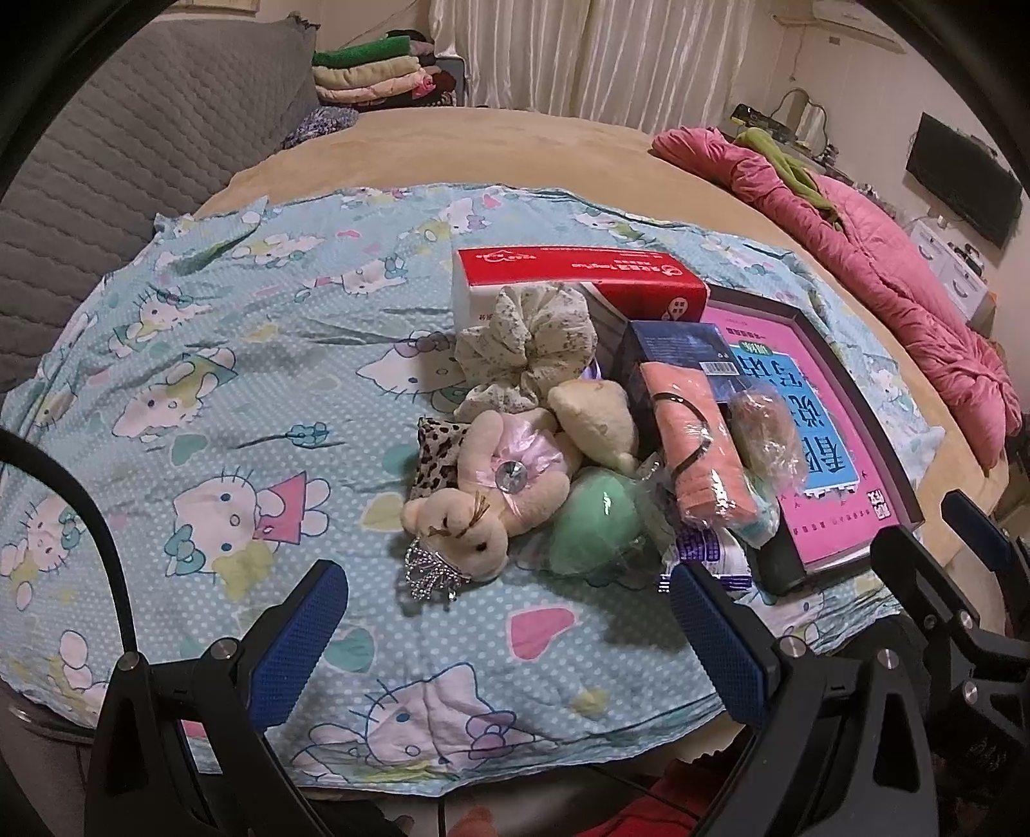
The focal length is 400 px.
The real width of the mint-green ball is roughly 4 cm.
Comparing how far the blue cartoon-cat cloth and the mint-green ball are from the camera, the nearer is the mint-green ball.
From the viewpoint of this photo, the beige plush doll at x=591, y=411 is 19 cm away.
